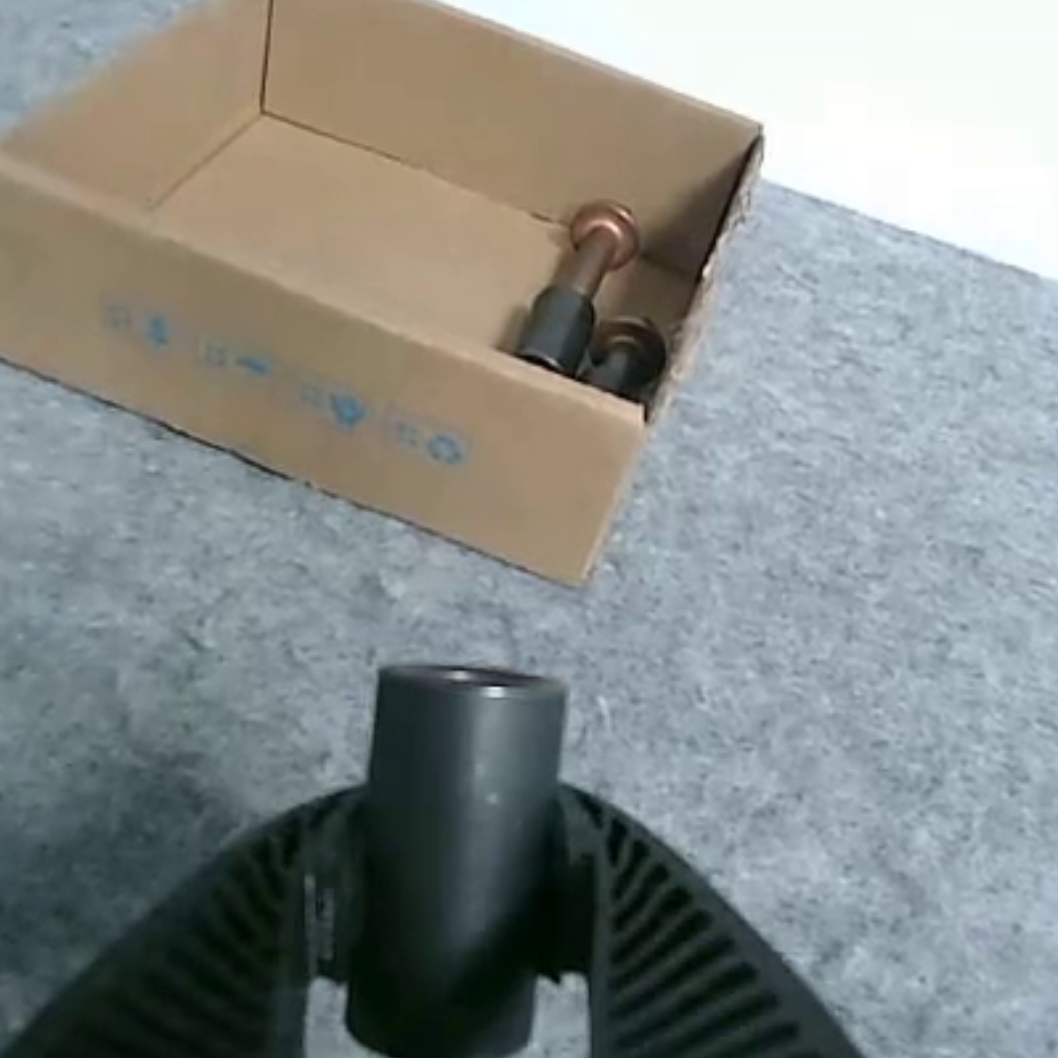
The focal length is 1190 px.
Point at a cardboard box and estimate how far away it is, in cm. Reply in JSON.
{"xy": [282, 234], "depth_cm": 33.9}
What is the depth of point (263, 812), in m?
0.22
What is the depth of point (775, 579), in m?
0.29
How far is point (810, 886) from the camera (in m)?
0.23
